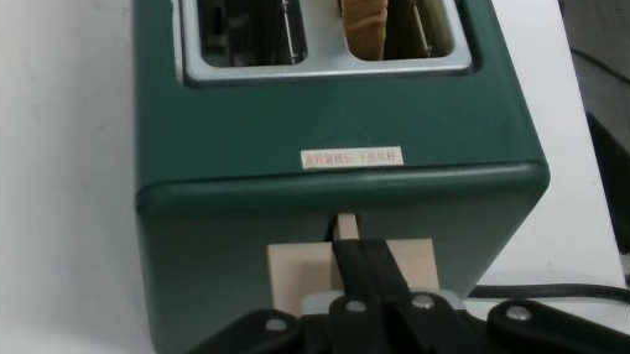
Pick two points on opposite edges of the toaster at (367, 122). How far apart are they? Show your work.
Real size ≈ 12.1 cm
Endpoints: (136, 127), (529, 119)
Apparent size = √((529 - 136)² + (127 - 119)²) = 393 px
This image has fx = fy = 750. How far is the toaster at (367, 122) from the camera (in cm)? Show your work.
Distance = focal length × real size / apparent size = 750 × 12.1 / 393 = 23.1 cm
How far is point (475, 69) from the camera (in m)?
0.241
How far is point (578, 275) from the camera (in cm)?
38.1
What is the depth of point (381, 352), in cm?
12.7
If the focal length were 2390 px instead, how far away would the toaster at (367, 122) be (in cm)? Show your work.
Distance = focal length × real size / apparent size = 2390 × 12.1 / 393 = 73.6 cm
